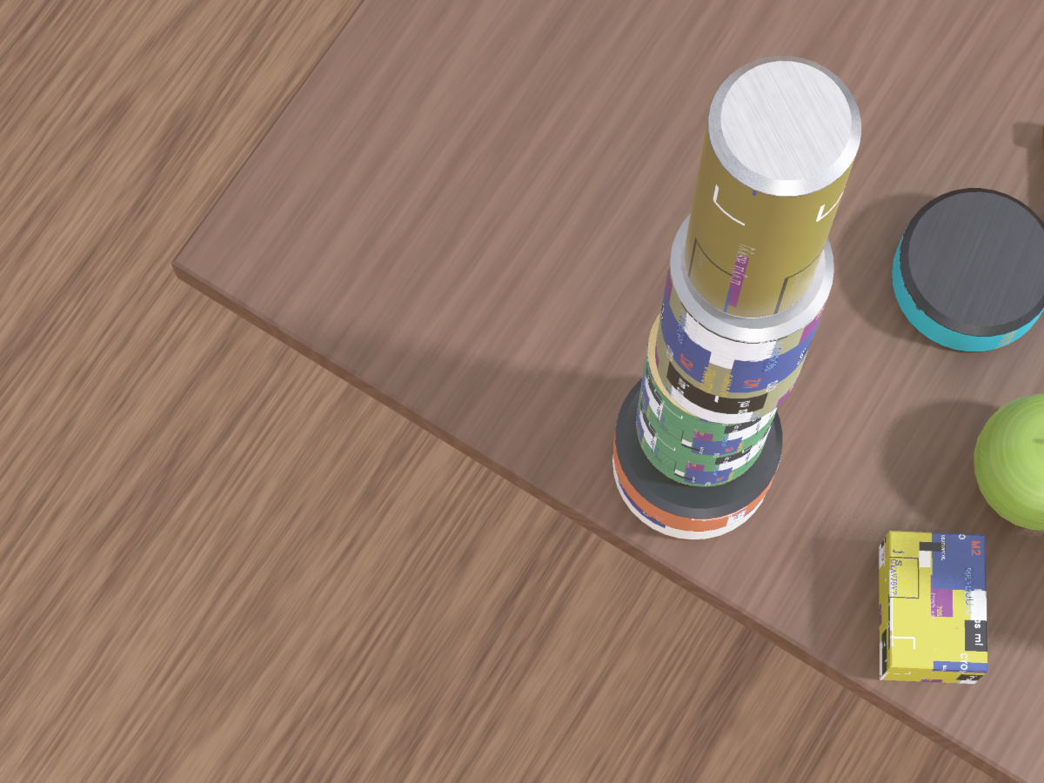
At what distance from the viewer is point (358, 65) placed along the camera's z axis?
126.9 cm

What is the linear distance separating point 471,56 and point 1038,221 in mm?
329

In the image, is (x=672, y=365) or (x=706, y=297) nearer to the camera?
(x=706, y=297)

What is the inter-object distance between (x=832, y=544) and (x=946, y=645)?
88 mm

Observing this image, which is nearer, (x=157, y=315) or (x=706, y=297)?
(x=706, y=297)

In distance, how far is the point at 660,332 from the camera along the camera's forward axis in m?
0.969

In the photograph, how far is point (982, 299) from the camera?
1.188 metres

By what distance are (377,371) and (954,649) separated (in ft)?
1.115

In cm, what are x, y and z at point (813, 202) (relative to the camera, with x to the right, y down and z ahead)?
(10.1, -6.6, 77.6)

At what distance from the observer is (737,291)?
0.860 m

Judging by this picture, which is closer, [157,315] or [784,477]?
[784,477]

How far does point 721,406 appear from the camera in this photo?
3.202ft

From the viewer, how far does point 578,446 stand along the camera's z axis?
1.201m

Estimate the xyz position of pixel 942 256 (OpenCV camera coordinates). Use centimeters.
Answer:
(22.5, -7.2, 119.6)

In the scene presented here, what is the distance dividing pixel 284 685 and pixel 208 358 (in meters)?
0.295

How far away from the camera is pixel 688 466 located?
1.087 meters

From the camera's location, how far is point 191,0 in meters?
2.043
